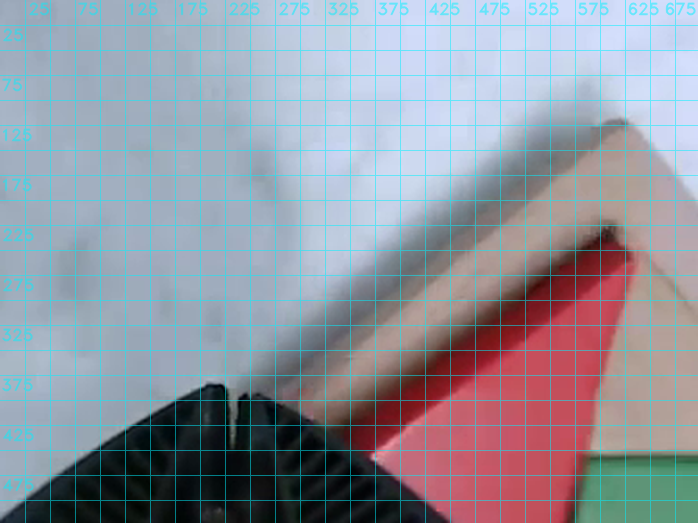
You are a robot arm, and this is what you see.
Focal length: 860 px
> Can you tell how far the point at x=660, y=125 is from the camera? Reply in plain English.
It's roughly 0.13 metres from the lens.
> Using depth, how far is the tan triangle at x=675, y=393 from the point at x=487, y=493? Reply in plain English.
I'd say 0.03 metres.
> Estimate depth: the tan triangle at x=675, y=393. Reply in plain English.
Close to 0.13 metres.
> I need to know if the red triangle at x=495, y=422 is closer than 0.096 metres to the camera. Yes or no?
No
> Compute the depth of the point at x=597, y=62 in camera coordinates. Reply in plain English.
0.12 metres, roughly.
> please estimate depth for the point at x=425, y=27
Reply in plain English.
Looks like 0.12 metres.
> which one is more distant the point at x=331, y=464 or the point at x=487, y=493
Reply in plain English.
Probably the point at x=487, y=493.
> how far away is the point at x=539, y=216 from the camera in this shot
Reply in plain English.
Somewhere near 0.13 metres.
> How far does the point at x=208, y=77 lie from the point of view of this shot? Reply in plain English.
About 0.12 metres from the camera.
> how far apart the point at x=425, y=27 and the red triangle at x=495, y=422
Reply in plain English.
That's roughly 0.06 metres.
